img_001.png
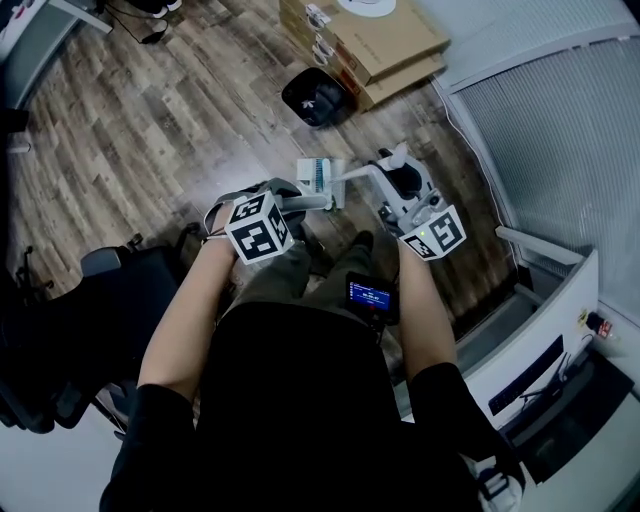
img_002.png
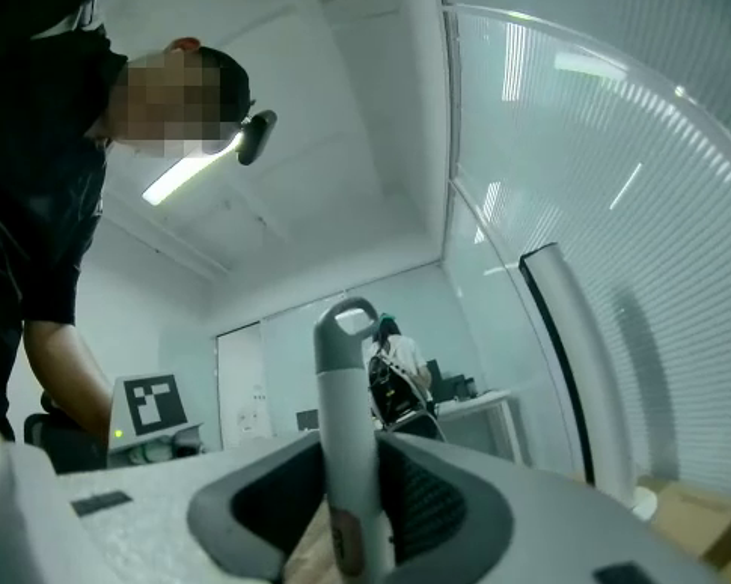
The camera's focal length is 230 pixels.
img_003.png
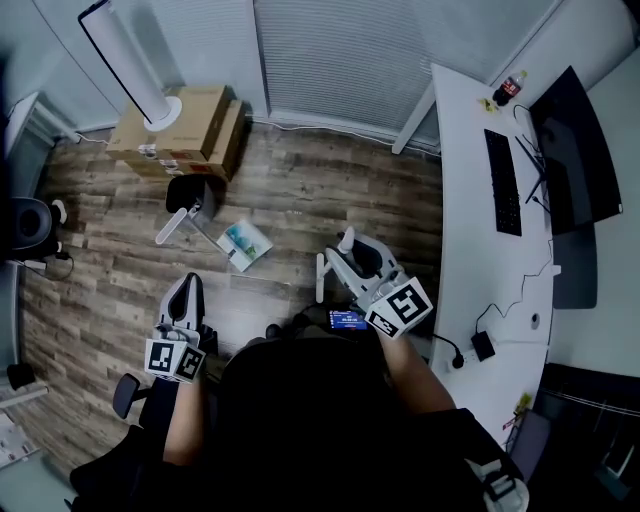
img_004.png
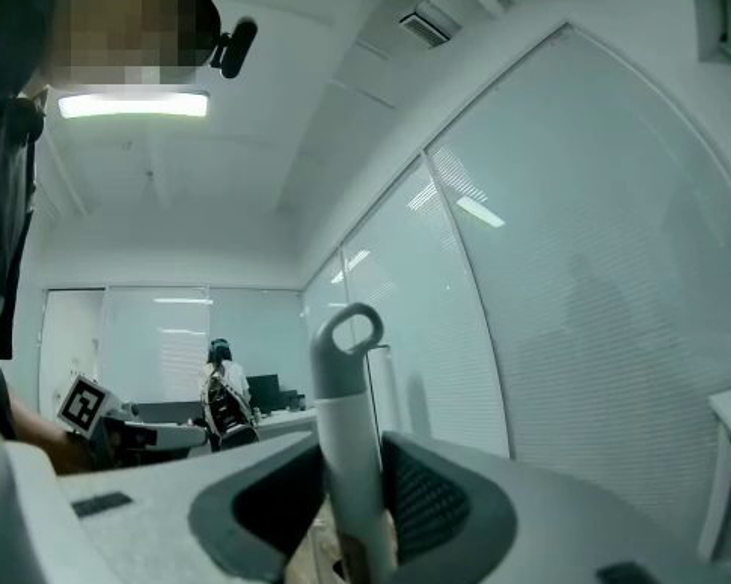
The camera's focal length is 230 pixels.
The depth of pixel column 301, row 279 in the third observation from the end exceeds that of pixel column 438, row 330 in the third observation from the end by 0.63 m.
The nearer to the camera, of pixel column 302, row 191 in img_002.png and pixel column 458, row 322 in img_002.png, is pixel column 458, row 322 in img_002.png.
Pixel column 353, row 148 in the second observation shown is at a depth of 2.36 m.
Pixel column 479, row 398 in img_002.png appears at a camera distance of 1.64 m.
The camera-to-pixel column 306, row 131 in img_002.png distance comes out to 2.07 m.
